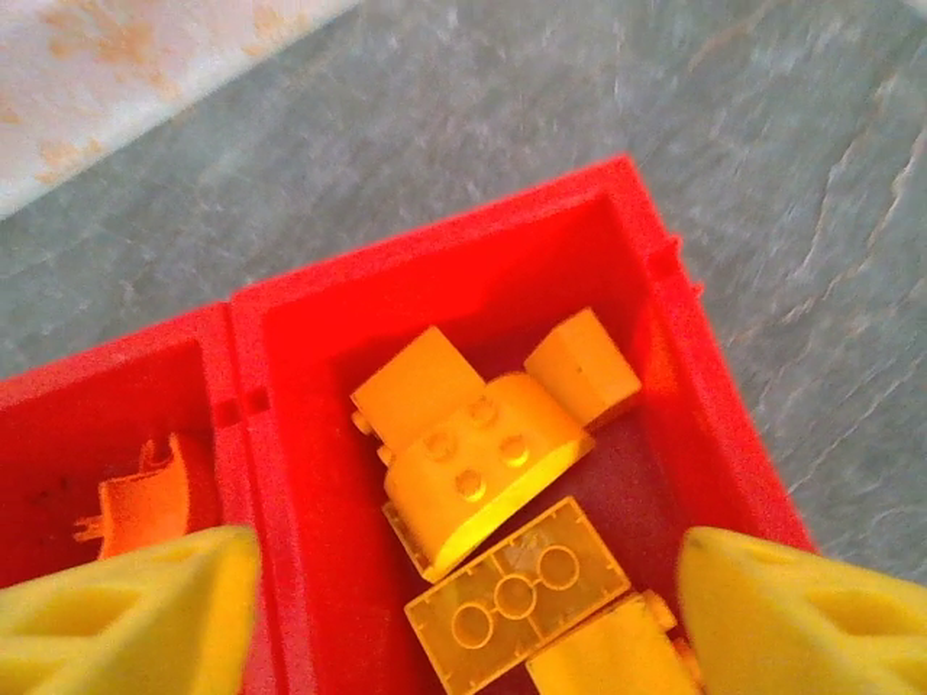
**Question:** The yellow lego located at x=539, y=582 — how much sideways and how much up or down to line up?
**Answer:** 2.1 cm to the right and 7.1 cm down.

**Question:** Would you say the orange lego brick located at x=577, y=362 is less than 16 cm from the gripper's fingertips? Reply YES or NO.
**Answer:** YES

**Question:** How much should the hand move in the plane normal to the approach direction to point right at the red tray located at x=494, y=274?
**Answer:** 0.7 cm to the right and 1.6 cm up should do it.

